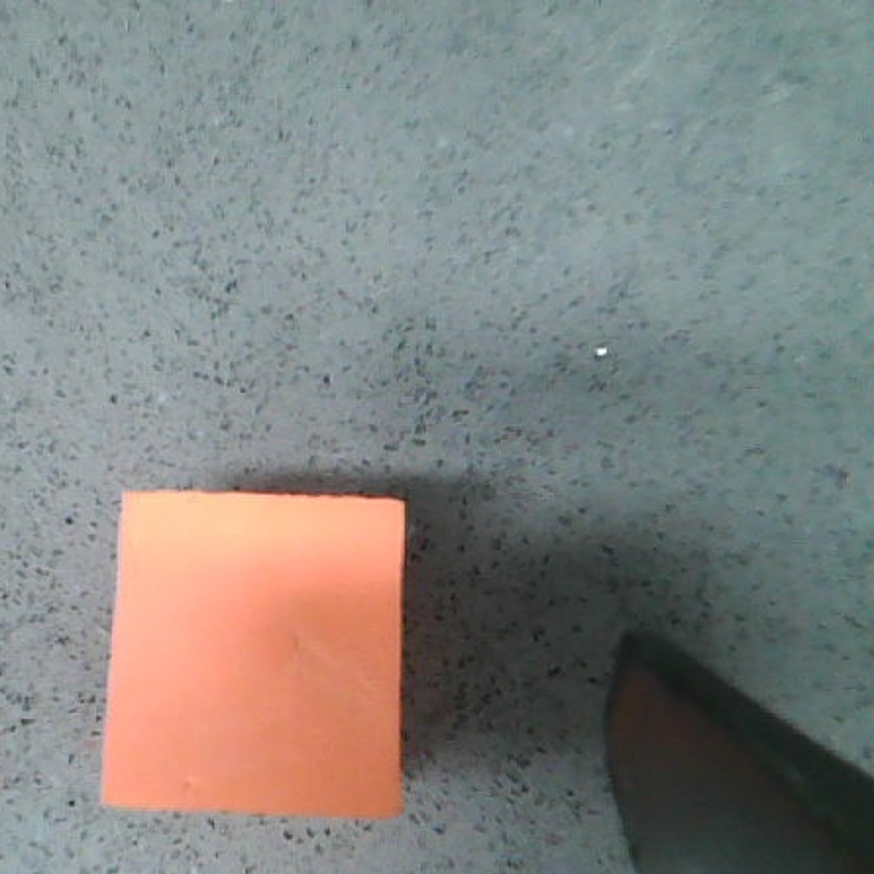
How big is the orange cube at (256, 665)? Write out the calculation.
Actual size ~ 6.2 cm
Edge pixels: (251, 812), (262, 496)
Apparent size = sqrt((262 - 251)**2 + (812 - 496)**2) = 316 px
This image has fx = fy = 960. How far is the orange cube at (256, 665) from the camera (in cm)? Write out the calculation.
Depth = focal length * actual size / apparent size = 960 * 6.2 / 316 = 18.8 cm
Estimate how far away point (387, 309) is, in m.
0.281
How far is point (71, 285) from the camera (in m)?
0.281
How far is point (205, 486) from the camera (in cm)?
26.6
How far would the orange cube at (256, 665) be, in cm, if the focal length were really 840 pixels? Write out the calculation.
Depth = focal length * actual size / apparent size = 840 * 6.2 / 316 = 16.5 cm
